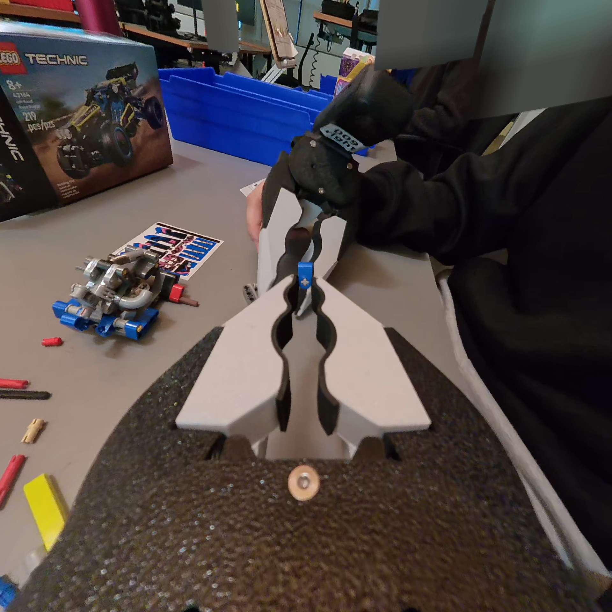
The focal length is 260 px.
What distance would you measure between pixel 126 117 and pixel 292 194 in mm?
276

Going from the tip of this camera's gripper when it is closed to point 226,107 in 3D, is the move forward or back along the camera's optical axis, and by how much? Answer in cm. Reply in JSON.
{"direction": "forward", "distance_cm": 29.7}

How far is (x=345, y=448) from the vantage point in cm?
17.4

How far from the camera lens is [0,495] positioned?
0.126 metres

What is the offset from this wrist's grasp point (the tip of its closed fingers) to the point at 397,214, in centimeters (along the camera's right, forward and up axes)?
(12.4, 19.7, 11.1)

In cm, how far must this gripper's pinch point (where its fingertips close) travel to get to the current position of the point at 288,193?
11.4

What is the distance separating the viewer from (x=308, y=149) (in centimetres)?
23.1

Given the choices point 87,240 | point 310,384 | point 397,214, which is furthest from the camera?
point 397,214

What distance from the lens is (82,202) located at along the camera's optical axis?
31.2 centimetres

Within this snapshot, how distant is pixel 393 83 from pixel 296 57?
250.23 inches

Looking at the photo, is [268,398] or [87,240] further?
[87,240]

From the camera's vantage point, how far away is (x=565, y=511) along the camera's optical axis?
0.222 metres

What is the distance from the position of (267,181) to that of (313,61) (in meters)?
5.334

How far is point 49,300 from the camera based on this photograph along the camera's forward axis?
8.31 inches

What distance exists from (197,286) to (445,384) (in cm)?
23.4

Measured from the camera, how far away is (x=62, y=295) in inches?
8.54

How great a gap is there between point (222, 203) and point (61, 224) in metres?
0.183

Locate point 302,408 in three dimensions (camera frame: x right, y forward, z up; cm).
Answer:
(-0.2, 18.7, -7.5)

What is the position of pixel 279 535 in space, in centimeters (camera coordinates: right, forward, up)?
(-0.4, 4.3, -3.9)

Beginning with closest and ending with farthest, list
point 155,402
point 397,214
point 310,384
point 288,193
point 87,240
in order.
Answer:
point 155,402 < point 310,384 < point 288,193 < point 87,240 < point 397,214

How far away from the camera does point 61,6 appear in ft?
4.660

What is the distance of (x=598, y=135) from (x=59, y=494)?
19.42 inches

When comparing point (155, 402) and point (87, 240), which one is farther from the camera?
point (87, 240)

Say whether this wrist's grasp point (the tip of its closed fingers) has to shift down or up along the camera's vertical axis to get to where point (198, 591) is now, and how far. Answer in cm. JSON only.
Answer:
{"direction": "down", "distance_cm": 5.7}

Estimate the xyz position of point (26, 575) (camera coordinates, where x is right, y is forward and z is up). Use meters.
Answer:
(-0.122, 0.112, -0.117)

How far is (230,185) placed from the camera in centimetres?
42.1

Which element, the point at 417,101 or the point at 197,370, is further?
the point at 417,101
